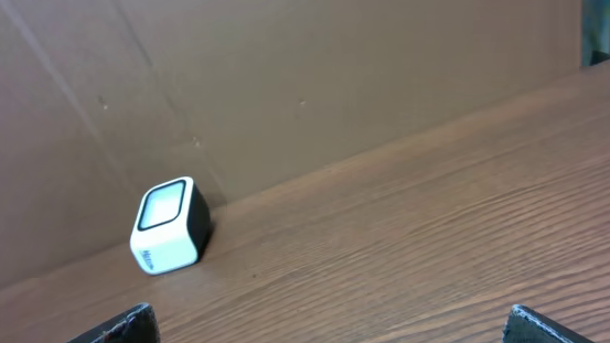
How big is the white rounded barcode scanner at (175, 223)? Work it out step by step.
True size ≈ 11.4 cm
Edge pixels: (130, 239), (208, 213)
Size in the image = √((208 − 130)² + (239 − 213)²) = 82 px
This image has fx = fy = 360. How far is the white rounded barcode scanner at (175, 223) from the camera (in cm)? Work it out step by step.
Distance = focal length × true size ÷ size in the image = 360 × 11.4 ÷ 82 = 50.0 cm
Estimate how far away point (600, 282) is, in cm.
27.5
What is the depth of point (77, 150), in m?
0.589
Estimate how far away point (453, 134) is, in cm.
57.8
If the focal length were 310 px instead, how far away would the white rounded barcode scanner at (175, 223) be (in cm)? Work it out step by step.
Distance = focal length × true size ÷ size in the image = 310 × 11.4 ÷ 82 = 43.1 cm
